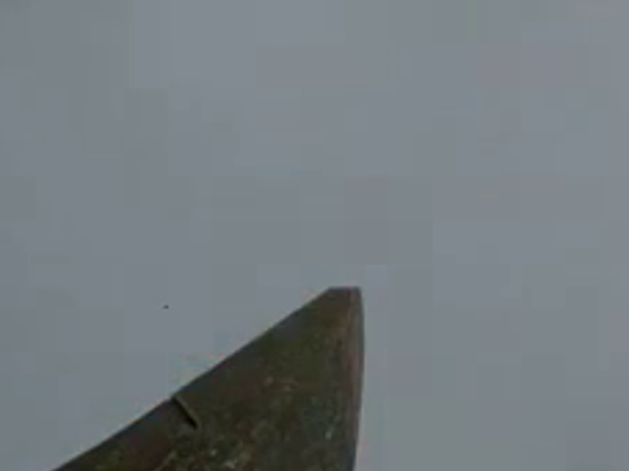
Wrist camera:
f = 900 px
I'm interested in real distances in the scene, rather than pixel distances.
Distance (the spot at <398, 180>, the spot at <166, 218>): 0.074 meters.
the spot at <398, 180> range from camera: 0.276 meters.
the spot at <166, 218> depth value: 0.294 meters.
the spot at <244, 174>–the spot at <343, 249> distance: 0.043 meters.
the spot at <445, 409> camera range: 0.247 meters.
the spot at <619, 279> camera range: 0.245 meters.
